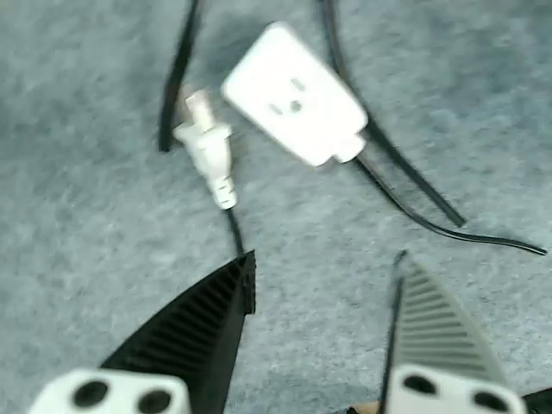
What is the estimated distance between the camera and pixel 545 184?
7.16 inches

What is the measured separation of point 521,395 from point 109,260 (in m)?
0.276

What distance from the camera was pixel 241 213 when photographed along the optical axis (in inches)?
7.33

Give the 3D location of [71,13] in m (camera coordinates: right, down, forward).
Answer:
(-0.075, -0.071, 0.143)

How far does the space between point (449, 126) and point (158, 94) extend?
0.123 meters

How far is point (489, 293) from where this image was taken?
0.706 ft

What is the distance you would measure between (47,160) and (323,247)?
0.134 meters

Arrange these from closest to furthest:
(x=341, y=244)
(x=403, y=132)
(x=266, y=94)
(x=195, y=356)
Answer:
(x=195, y=356)
(x=266, y=94)
(x=403, y=132)
(x=341, y=244)

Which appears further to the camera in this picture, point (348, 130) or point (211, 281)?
point (348, 130)

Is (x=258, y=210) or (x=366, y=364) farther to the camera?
(x=366, y=364)

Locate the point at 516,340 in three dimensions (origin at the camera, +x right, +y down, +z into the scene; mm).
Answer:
(144, 80, 234)

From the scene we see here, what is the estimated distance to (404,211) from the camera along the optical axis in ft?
0.616

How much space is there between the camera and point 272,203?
0.604ft

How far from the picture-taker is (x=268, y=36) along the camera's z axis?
0.131 m

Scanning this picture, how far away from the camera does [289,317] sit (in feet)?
0.724

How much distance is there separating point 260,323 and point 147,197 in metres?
0.097

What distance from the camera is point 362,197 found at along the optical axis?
183 millimetres

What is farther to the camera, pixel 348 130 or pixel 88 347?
pixel 88 347

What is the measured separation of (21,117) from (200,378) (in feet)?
0.459

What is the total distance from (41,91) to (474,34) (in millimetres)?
171

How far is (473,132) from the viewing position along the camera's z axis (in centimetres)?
16.8

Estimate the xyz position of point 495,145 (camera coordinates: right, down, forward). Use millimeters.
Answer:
(96, -27, 172)

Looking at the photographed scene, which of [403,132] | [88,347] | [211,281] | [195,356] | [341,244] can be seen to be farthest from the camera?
[88,347]
